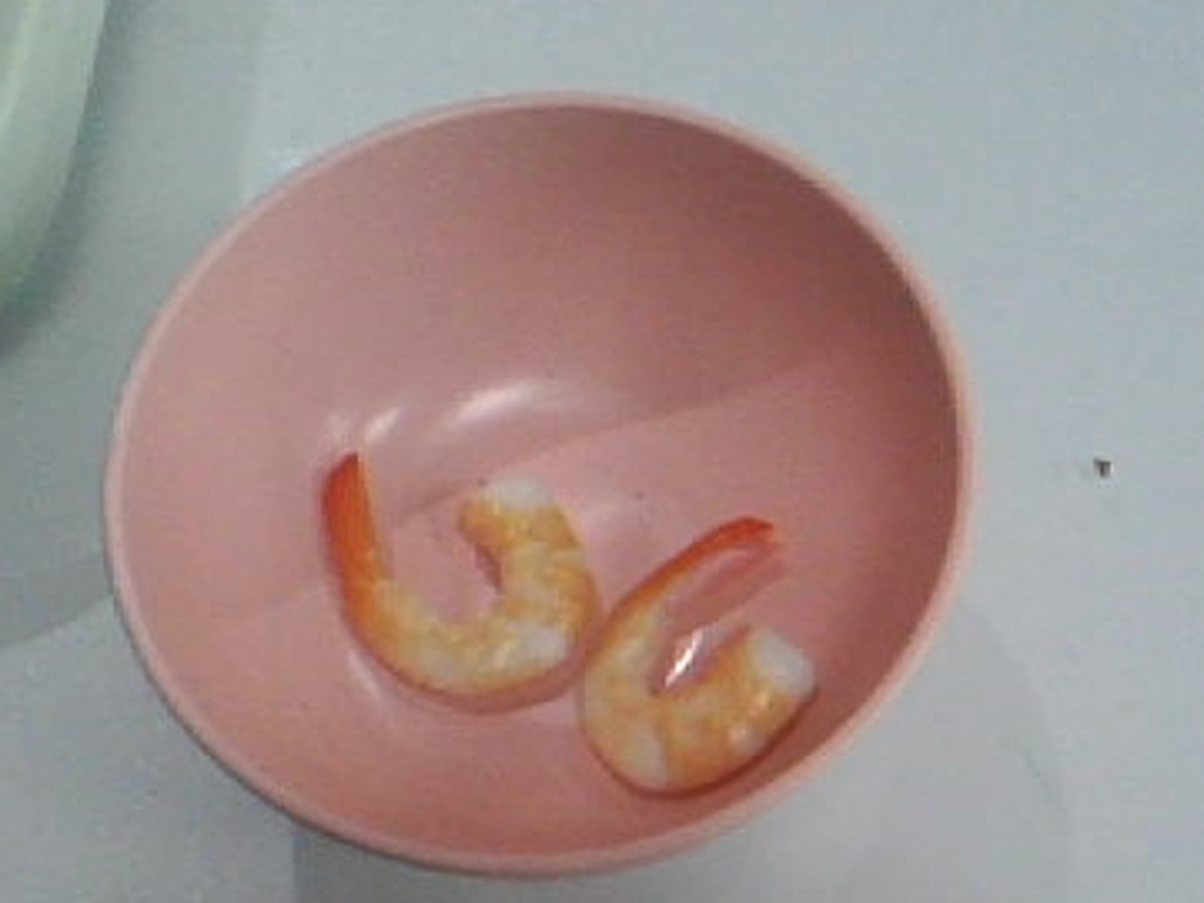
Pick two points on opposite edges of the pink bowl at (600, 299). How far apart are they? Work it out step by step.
Physical size: about 13.5 cm
Edge pixels: (108, 486), (968, 486)
Apparent size = 968 - 108 = 860 px
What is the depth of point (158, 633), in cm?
25.5
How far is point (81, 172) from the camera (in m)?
0.358
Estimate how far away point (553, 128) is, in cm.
28.6
